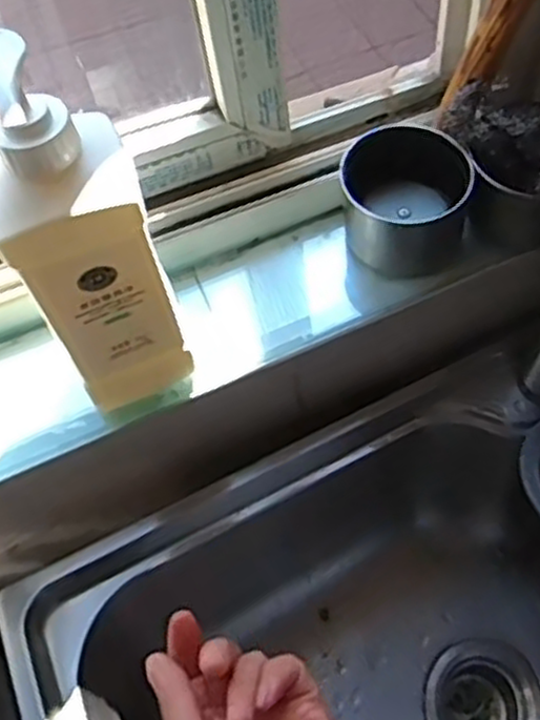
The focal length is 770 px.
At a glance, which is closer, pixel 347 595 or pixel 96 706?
pixel 96 706

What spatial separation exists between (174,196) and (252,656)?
37.7cm

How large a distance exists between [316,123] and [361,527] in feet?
1.40

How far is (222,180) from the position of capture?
0.64 m

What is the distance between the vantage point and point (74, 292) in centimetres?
46.0

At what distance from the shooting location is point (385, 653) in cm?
78.9

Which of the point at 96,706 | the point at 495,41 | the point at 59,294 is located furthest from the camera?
the point at 96,706

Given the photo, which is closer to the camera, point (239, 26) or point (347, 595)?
point (239, 26)

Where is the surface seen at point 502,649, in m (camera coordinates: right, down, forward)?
(0.227, 0.273, 0.785)

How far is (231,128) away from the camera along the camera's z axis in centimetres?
60.8

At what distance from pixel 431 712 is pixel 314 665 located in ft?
0.38

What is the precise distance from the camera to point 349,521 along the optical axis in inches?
33.71

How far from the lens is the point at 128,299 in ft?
1.59

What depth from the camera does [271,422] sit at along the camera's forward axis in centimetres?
68.3

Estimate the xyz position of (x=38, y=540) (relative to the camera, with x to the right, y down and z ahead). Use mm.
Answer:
(-182, 138, 679)

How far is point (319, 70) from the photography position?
2.47 m

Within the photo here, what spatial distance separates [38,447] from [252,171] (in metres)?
0.27

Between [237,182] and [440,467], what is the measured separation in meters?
0.38

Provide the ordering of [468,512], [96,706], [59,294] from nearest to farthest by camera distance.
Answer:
[59,294] < [96,706] < [468,512]

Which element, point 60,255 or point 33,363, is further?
point 33,363

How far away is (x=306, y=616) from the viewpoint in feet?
2.68

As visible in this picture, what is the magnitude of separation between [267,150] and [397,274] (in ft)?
0.51

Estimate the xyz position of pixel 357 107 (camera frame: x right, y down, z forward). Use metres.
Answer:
(0.079, -0.229, 0.673)
